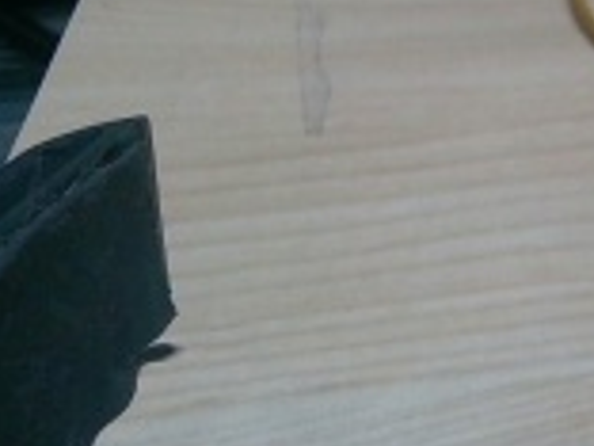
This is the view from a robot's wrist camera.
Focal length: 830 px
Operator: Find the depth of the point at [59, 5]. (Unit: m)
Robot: 1.456 m
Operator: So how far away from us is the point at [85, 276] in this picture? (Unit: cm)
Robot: 8.1 cm
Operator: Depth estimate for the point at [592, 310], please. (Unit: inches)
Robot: 6.6 in
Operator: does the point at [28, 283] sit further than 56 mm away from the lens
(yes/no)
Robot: Yes
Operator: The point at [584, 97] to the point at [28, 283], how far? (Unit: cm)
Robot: 18.9 cm
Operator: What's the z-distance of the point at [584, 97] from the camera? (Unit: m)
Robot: 0.227 m
